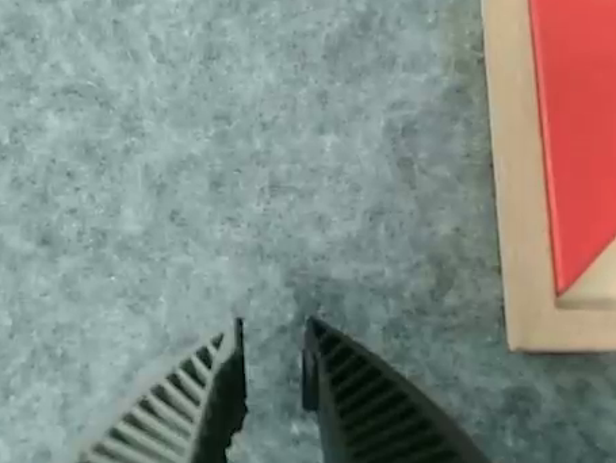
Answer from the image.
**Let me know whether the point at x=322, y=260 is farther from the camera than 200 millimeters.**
nope

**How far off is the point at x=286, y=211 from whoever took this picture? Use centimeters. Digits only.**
13.6

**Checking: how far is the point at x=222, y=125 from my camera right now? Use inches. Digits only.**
5.5

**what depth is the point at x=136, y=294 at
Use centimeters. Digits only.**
13.4

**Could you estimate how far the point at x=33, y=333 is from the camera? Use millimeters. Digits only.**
133

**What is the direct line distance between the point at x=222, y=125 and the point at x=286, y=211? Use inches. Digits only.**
1.0

